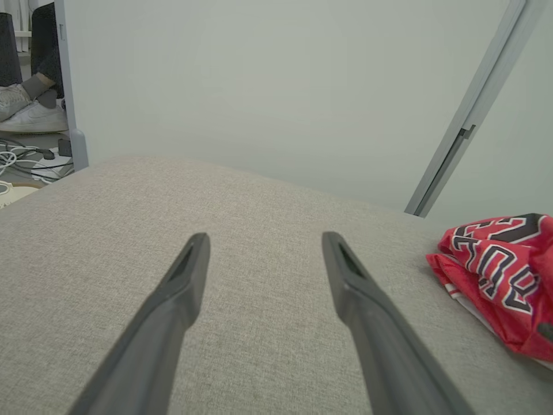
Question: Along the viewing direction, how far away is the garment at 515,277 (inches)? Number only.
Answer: 9.9

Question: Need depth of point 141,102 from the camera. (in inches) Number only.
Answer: 28.7

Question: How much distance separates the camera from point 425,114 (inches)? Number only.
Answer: 25.8

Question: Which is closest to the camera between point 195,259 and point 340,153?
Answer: point 195,259

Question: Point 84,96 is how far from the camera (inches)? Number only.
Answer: 29.2

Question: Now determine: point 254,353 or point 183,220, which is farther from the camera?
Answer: point 183,220

